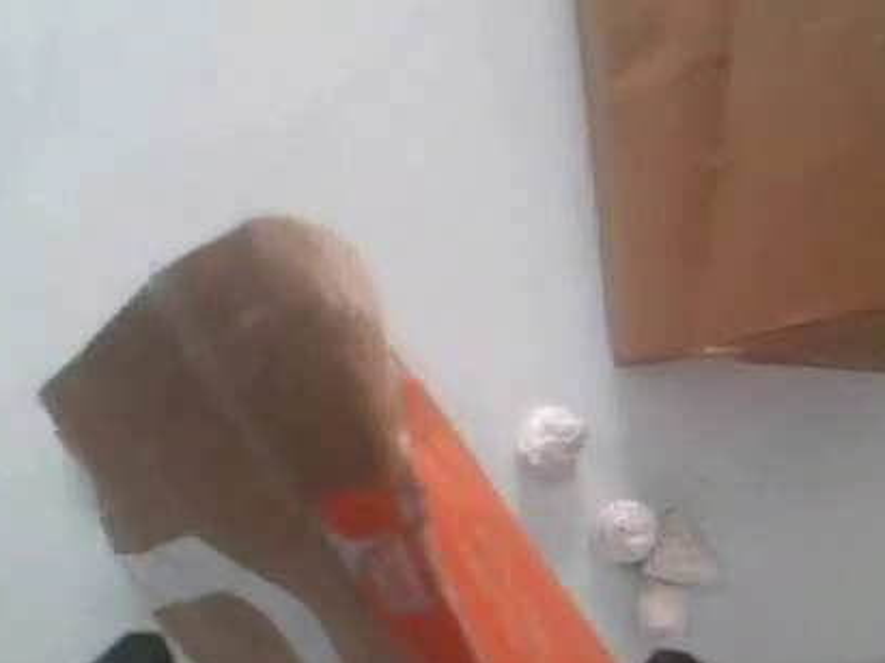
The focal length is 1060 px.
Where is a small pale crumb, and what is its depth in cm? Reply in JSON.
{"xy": [627, 526], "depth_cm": 29.1}
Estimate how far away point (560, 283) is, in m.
0.291
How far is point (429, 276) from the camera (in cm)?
28.2
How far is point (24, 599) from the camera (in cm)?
25.4
